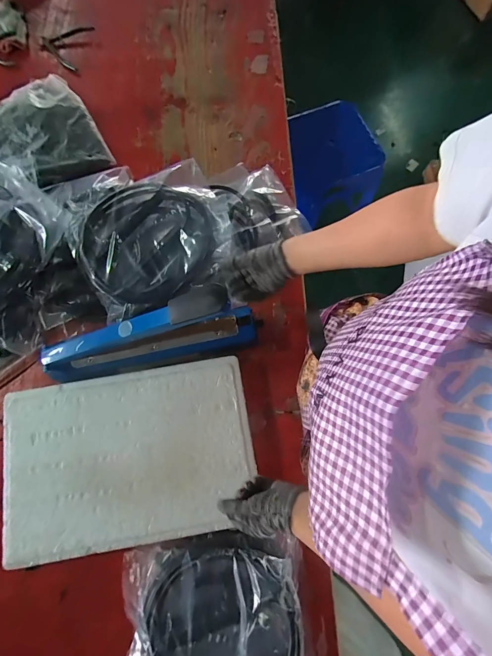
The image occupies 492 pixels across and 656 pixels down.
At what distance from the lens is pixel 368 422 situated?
8.45 inches

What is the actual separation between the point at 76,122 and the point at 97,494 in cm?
80.6

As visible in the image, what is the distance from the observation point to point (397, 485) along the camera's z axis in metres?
0.240

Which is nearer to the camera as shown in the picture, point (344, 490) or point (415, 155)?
point (344, 490)

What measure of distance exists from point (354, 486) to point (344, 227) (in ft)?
1.096

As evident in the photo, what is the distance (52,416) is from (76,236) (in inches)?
13.23

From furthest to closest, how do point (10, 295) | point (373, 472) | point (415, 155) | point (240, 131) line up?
point (415, 155), point (240, 131), point (10, 295), point (373, 472)

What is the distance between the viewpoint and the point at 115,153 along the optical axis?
78.2 cm

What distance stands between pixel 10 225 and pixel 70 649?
29.63 inches

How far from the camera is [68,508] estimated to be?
52.6 cm

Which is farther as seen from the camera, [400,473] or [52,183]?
[52,183]

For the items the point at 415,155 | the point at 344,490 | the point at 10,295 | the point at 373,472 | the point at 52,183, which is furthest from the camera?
the point at 415,155

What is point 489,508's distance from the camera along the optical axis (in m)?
0.186

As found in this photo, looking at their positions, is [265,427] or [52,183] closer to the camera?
[265,427]

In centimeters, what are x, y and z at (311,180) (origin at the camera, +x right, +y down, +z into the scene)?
(22.3, -50.4, 108.0)

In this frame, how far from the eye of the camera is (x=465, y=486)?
20.0 centimetres

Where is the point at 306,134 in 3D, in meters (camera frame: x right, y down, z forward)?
(0.193, -0.619, 1.011)

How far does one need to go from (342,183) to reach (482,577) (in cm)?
110.2

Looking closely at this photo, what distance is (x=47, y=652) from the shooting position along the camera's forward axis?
0.541 meters

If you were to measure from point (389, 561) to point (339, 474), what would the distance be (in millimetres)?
59

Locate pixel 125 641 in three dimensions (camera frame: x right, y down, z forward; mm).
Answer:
(-208, 543, 545)

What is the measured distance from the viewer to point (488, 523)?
0.184m

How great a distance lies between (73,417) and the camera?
565mm
